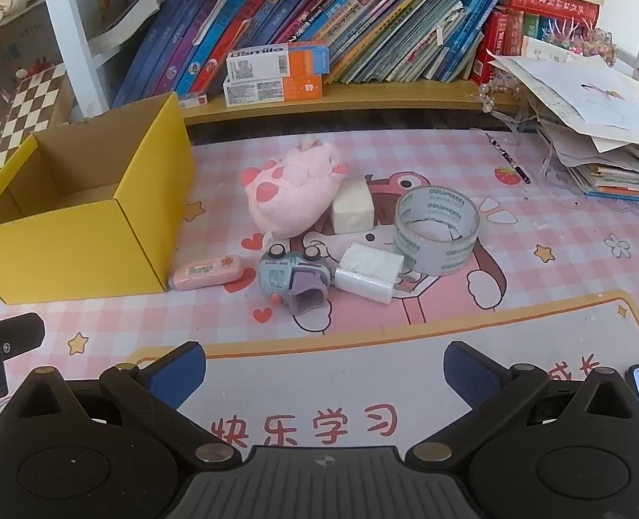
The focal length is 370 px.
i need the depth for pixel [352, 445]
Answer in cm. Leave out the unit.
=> 23.9
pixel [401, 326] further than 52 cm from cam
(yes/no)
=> no
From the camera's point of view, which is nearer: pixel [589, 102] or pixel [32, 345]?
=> pixel [32, 345]
